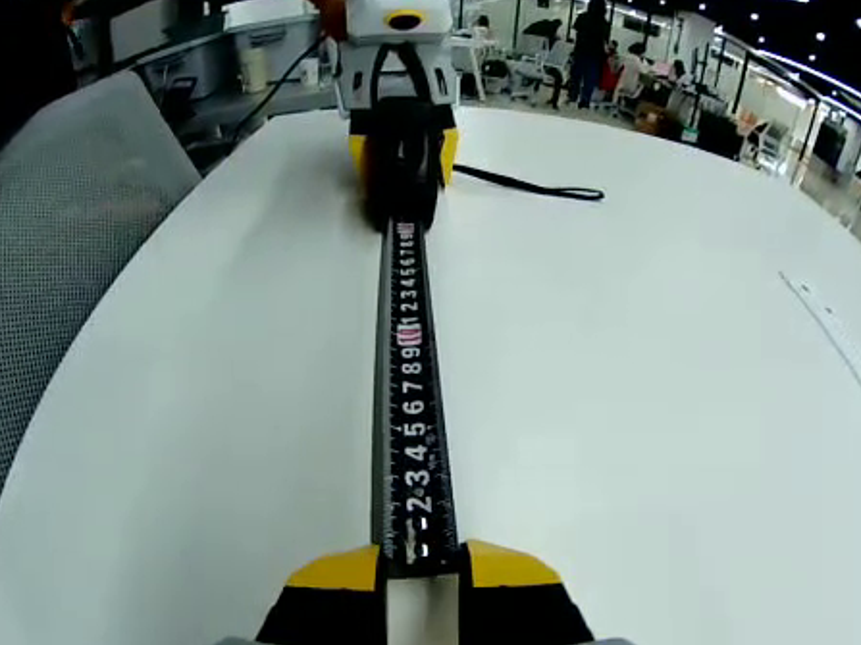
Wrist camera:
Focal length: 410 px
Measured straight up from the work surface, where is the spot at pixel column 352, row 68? 10.3 centimetres.
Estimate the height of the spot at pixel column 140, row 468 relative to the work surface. 0.0 centimetres.
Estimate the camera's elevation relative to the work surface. 14.2 centimetres.
